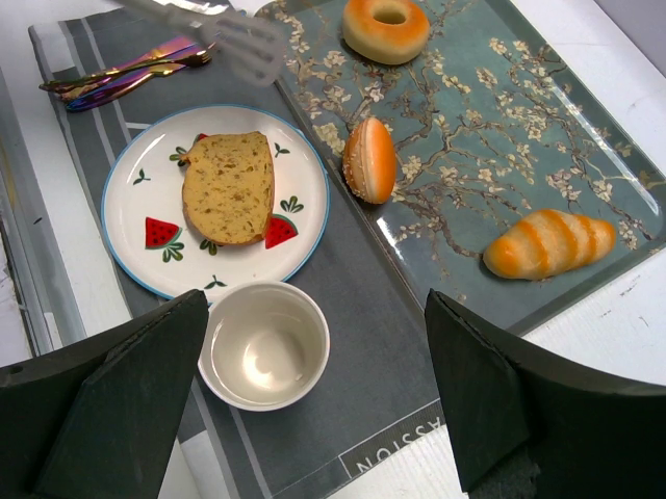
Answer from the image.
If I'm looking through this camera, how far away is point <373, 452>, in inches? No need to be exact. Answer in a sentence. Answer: The camera is separated from point <373, 452> by 13 in.
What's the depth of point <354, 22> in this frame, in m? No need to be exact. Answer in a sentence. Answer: The distance from the camera to point <354, 22> is 0.44 m.
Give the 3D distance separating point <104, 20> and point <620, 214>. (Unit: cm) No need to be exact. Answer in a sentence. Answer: Measured in 3D, the distance from point <104, 20> to point <620, 214> is 60 cm.
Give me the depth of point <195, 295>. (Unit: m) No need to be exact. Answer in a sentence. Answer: The distance between the lens and point <195, 295> is 0.14 m.
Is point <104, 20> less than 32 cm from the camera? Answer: nope
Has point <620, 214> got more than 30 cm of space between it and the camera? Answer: yep
